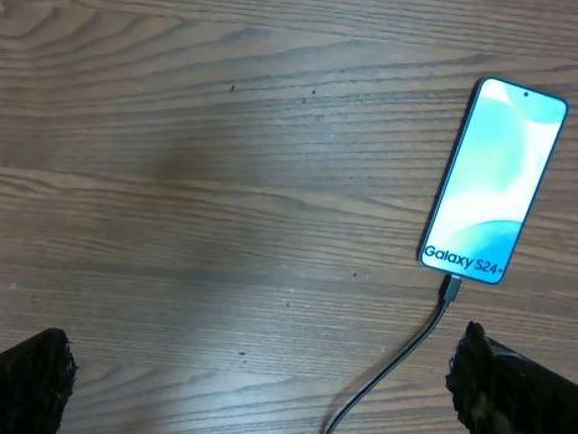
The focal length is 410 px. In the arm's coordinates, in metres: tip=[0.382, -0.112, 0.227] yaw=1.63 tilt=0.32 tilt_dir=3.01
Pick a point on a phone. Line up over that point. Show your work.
Phone: at (512, 127)
Where the gripper would land: (250, 211)
Offset right in the picture ≈ 0.206 m
Offset up in the picture ≈ 0.068 m
Picture right, in the arm's axes = (cos(yaw), sin(yaw)) = (cos(1.63), sin(1.63)) = (-0.059, 0.998)
Picture up, in the arm's axes = (-sin(yaw), cos(yaw)) = (-0.998, -0.059)
Move = offset right * picture right + offset up * picture up = 0.206 * (-0.059, 0.998) + 0.068 * (-0.998, -0.059) = (-0.080, 0.202) m
Goal = tip + move = (0.382, -0.112) + (-0.080, 0.202) = (0.302, 0.090) m
Length of the move = sqrt((-0.080)^2 + 0.202^2) = 0.217 m
Lined up to begin with (within 0.02 m)? 0.217 >= 0.02, so no
